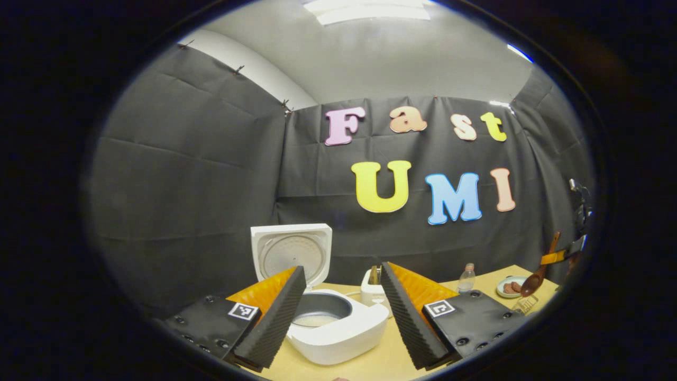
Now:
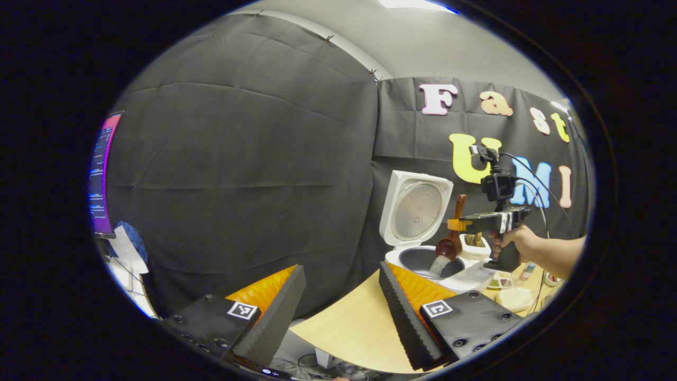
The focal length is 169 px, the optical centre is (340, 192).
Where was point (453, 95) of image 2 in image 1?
[359, 119]
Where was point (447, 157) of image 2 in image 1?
[350, 190]
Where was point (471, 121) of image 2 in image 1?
[377, 146]
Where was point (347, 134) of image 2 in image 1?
[244, 178]
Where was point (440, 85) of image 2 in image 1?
[348, 110]
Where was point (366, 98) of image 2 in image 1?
[270, 135]
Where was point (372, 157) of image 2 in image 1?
[275, 199]
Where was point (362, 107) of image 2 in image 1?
[263, 146]
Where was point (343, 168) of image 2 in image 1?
[242, 213]
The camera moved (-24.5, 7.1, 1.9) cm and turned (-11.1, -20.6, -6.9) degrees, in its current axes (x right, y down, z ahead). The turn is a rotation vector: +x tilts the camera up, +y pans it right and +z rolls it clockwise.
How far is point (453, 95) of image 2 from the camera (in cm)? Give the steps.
Match in image 1: (359, 119)
Lens distortion: too large to triangulate
Depth by eye ≈ 82.9 cm
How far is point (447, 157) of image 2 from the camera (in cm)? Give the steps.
Match in image 1: (350, 190)
Lens distortion: too large to triangulate
Depth by eye ≈ 87.0 cm
